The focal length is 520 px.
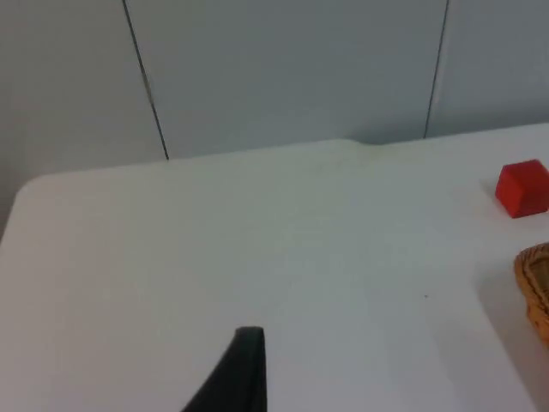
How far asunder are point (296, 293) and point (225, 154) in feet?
0.927

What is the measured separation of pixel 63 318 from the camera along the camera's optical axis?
1.958 feet

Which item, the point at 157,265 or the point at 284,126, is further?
the point at 284,126

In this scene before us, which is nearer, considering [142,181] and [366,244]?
[366,244]

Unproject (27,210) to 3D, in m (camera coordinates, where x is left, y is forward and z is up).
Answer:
(0.343, 0.728, 0.006)

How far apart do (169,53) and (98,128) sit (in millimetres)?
155

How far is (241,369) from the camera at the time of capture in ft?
0.310

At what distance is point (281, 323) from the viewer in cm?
57.6

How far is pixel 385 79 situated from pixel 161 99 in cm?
31.4

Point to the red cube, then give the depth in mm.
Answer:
[523, 188], 636 mm

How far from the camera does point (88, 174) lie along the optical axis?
2.553 feet

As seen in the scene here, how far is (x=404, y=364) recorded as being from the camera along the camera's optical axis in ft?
1.752

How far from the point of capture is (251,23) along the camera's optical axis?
66.3 centimetres

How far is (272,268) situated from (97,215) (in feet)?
0.851

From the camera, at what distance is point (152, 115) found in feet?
2.421

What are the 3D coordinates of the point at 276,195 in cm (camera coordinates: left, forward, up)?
(0.2, 72.4, 2.8)

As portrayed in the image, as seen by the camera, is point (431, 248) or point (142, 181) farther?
point (142, 181)

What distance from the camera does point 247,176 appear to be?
755 millimetres
